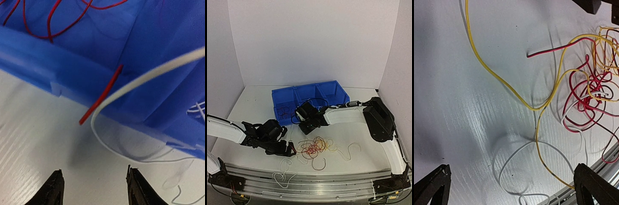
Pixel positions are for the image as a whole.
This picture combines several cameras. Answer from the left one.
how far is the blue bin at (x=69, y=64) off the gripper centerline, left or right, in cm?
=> left by 1.0
